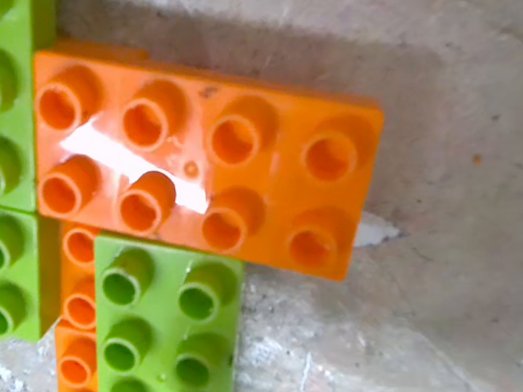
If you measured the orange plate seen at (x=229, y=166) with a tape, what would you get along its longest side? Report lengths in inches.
about 2.4 in
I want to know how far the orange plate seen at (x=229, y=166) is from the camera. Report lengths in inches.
about 3.4 in
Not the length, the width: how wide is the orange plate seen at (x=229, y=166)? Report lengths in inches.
about 1.2 in
